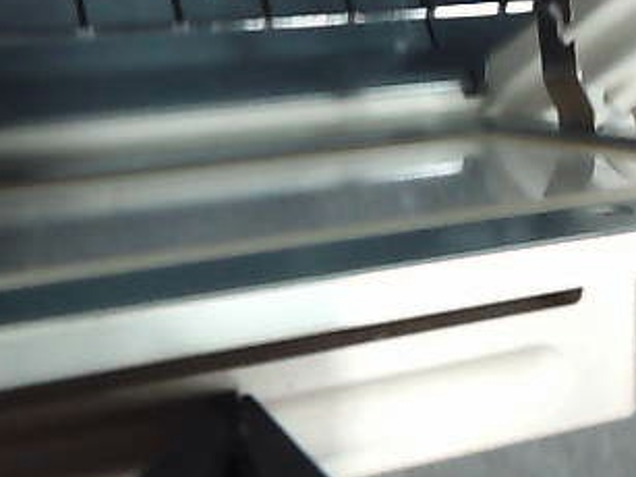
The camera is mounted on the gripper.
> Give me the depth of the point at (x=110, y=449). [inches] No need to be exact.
7 in
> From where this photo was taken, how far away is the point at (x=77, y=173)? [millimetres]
239 mm
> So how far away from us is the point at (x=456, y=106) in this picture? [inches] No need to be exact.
12 in
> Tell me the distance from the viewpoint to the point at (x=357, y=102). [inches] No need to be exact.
11 in
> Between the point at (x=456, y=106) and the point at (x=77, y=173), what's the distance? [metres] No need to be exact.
0.12 m
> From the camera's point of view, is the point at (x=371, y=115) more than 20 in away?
nope
